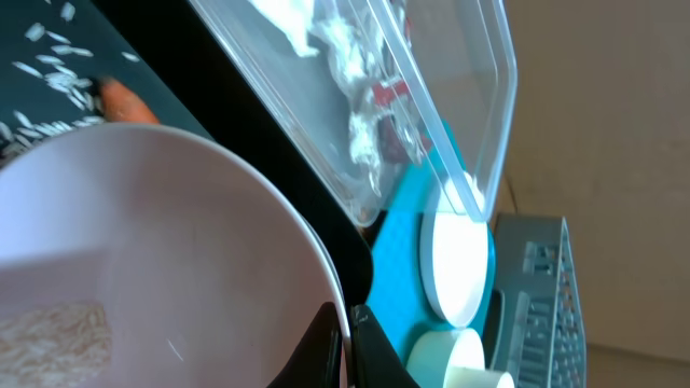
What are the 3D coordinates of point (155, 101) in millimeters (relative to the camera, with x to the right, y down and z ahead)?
(-91, -45, 167)

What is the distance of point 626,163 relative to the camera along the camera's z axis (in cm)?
58.1

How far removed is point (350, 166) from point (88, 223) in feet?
0.583

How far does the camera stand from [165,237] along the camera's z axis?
13.3cm

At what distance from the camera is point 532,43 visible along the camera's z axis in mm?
508

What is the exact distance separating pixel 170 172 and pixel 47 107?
0.208 ft

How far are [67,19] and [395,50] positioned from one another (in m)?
0.134

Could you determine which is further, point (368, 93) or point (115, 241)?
point (368, 93)

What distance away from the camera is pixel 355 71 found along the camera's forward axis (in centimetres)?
26.0

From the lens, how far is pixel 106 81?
0.493 feet

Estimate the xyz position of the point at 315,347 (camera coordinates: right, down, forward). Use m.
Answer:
(-0.006, 0.030, 0.068)

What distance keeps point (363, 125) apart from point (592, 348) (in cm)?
115.3

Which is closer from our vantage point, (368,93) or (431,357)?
(368,93)

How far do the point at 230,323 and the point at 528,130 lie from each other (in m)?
0.620

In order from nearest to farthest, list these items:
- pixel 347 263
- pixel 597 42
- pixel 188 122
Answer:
pixel 188 122
pixel 347 263
pixel 597 42

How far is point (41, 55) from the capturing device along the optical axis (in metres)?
0.134

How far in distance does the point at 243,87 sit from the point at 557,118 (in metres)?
0.574

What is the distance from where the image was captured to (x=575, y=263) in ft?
2.636

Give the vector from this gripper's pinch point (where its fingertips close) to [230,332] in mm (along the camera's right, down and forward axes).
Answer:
(-44, 19, 39)

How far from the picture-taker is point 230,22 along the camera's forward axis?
0.196 m

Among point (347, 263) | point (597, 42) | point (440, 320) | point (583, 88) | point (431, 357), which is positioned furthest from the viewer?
point (583, 88)

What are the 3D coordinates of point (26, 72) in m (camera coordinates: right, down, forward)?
(-0.120, -0.046, 0.131)

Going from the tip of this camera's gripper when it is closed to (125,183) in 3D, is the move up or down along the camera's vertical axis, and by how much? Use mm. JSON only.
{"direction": "up", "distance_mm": 38}

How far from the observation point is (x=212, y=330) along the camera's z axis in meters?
0.135

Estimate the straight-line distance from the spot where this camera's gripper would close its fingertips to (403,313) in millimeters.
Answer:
272

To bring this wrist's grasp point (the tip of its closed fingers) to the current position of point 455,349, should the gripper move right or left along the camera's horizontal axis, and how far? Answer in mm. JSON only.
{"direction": "right", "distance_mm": 103}

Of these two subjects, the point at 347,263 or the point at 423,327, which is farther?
the point at 423,327
